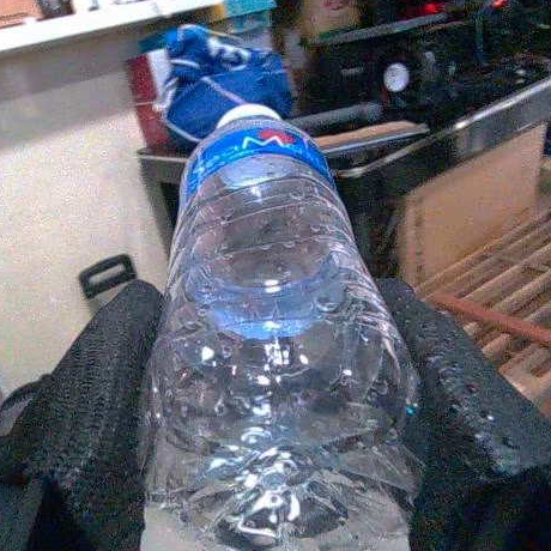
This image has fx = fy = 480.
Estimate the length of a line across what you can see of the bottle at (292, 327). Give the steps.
Physical size ≈ 3.9 cm
Endpoints: (159, 327), (394, 327)
Size in the image = 394 − 159 = 235 px
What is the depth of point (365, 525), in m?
0.072
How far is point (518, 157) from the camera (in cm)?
90.3
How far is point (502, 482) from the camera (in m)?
0.057
